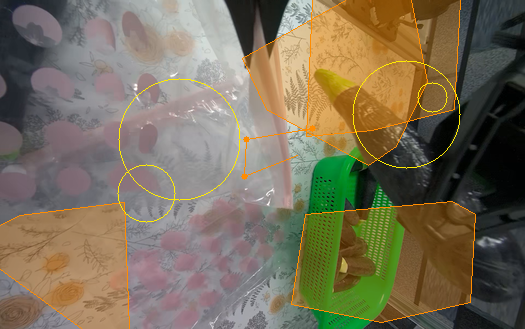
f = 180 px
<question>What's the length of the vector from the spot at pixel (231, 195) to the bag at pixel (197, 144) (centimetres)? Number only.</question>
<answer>9.5</answer>
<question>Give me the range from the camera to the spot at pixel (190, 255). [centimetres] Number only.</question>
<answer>28.5</answer>
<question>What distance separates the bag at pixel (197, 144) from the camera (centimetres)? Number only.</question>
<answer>25.9</answer>
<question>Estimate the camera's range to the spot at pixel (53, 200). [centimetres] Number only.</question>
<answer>19.8</answer>
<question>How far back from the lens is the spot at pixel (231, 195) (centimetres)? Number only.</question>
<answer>30.4</answer>
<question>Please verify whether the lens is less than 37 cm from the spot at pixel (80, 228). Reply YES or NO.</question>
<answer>YES</answer>
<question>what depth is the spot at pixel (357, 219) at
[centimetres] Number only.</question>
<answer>43.9</answer>
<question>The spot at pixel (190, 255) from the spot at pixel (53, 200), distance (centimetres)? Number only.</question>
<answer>17.3</answer>
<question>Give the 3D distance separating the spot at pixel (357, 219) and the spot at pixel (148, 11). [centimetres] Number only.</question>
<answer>51.7</answer>
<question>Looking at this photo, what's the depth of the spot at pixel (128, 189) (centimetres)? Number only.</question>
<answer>23.1</answer>
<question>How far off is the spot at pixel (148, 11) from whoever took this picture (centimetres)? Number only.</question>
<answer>21.4</answer>
